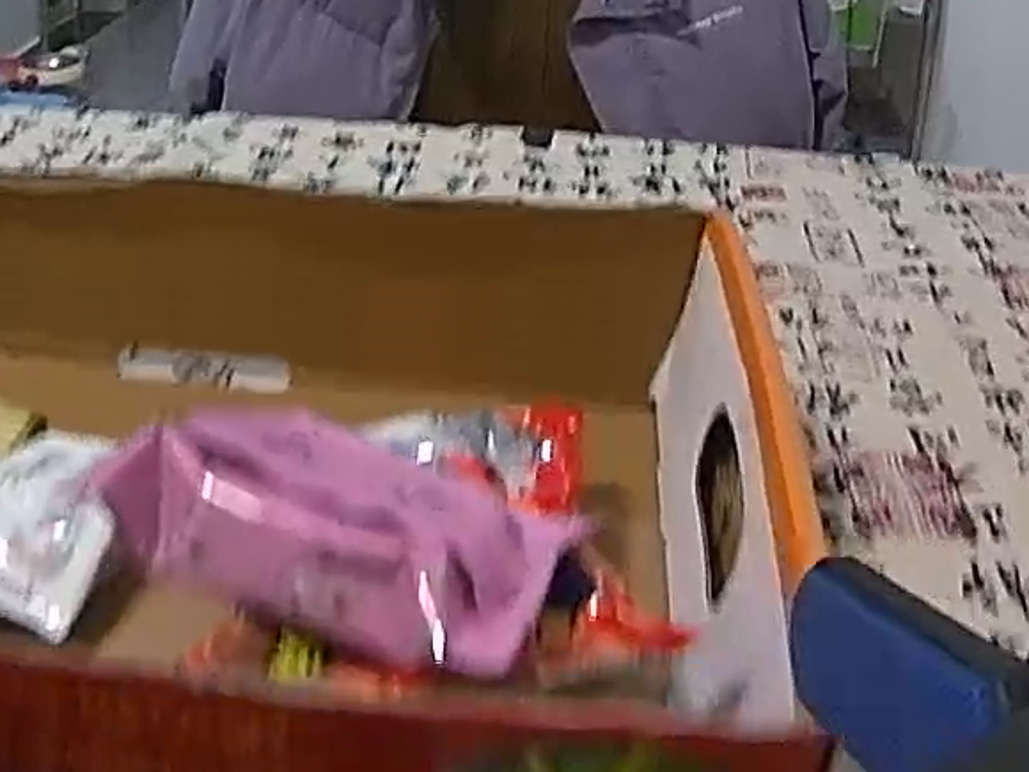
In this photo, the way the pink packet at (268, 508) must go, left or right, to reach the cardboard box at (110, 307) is left.
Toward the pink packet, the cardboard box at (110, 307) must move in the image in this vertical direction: down.
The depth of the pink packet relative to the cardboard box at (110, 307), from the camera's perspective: closer.
